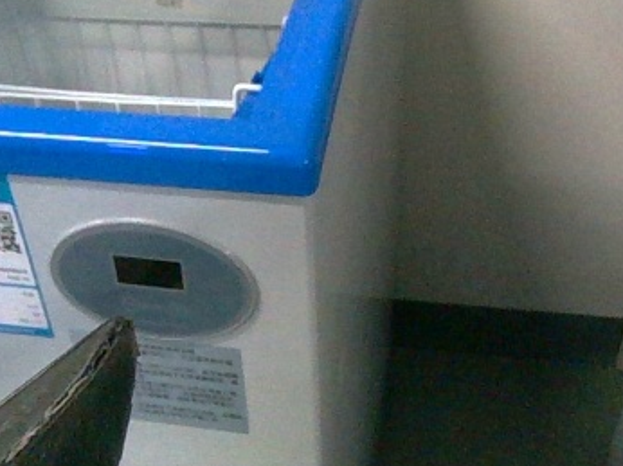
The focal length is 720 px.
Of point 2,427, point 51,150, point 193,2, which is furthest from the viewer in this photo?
point 193,2

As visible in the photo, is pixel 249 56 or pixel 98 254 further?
pixel 249 56

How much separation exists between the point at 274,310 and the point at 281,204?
69mm

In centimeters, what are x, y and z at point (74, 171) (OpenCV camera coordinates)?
(-11.9, -3.1, 36.9)

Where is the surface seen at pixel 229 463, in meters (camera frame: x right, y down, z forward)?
(-0.052, 0.149, 0.480)

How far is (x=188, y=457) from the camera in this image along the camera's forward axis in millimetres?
485

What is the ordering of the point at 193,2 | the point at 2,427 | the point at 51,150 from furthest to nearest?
the point at 193,2, the point at 51,150, the point at 2,427

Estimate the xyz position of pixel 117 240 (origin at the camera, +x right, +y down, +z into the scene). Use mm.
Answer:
(-102, 3, 389)

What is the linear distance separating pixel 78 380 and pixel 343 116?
0.354 meters

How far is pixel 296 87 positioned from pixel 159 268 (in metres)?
0.122

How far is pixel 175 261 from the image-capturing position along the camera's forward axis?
1.278ft

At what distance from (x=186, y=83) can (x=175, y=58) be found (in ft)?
0.118

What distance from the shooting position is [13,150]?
14.58 inches

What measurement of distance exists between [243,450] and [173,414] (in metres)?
0.050

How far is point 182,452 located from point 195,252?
16.6 centimetres

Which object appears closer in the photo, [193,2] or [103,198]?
[103,198]

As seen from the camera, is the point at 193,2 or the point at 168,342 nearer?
the point at 168,342

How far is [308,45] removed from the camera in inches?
16.26

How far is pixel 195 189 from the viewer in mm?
361

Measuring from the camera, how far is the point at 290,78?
0.390 meters

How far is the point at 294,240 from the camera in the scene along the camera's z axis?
36.7 cm

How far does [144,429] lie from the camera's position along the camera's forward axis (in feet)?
1.562

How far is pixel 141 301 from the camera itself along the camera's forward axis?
0.411 meters
